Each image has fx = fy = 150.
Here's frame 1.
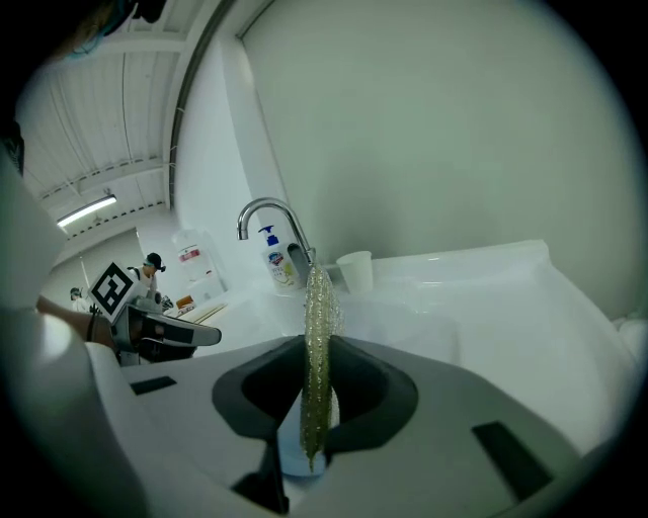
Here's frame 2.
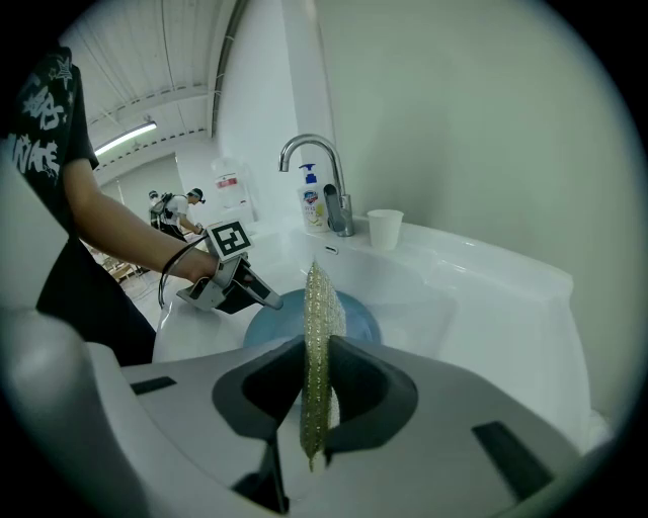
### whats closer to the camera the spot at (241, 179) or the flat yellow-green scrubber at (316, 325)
The flat yellow-green scrubber at (316, 325)

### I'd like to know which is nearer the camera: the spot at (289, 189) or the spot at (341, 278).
The spot at (341, 278)

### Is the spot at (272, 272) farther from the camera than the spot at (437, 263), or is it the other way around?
The spot at (272, 272)

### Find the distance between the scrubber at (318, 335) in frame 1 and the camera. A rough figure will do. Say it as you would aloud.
Ten centimetres

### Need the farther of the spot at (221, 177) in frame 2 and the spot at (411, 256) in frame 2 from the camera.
The spot at (221, 177) in frame 2

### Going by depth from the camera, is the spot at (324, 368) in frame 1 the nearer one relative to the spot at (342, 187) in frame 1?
Yep

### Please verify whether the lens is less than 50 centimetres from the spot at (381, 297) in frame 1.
Yep

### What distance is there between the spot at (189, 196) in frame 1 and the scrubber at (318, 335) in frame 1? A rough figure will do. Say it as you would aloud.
One hundred ninety-three centimetres

